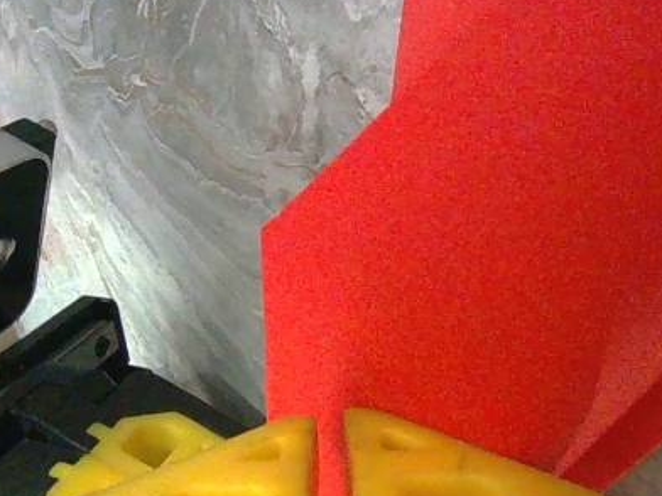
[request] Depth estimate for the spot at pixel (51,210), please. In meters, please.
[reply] 0.289
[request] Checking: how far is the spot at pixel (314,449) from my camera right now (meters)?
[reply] 0.086
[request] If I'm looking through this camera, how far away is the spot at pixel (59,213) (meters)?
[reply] 0.278
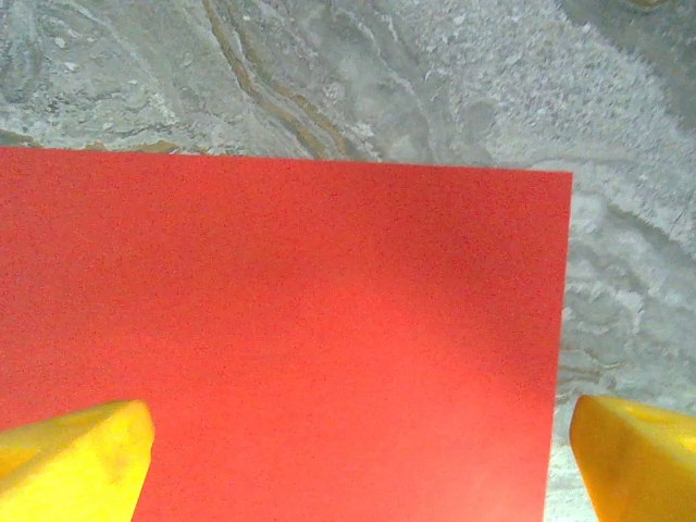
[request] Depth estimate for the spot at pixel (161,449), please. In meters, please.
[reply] 0.143
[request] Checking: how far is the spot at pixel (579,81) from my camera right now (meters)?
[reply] 0.150
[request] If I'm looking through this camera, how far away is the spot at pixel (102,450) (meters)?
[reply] 0.077
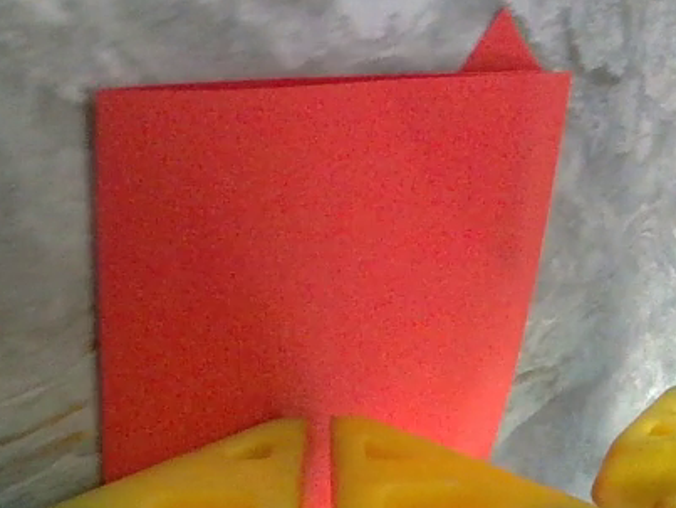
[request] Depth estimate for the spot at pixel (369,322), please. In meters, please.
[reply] 0.101
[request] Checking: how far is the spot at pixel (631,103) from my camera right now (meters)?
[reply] 0.168
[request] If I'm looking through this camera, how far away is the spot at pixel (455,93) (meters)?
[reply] 0.100
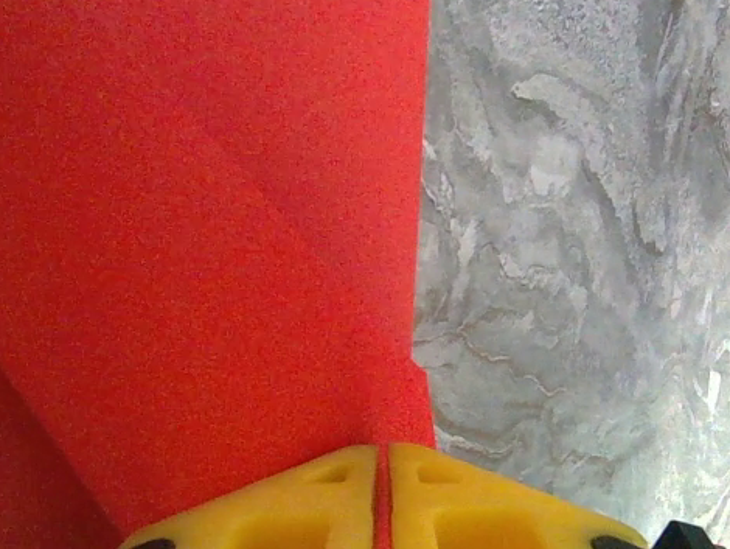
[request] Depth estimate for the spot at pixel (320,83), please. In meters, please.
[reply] 0.072
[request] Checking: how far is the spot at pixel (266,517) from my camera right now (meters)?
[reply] 0.071
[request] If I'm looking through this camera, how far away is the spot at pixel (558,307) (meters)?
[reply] 0.159
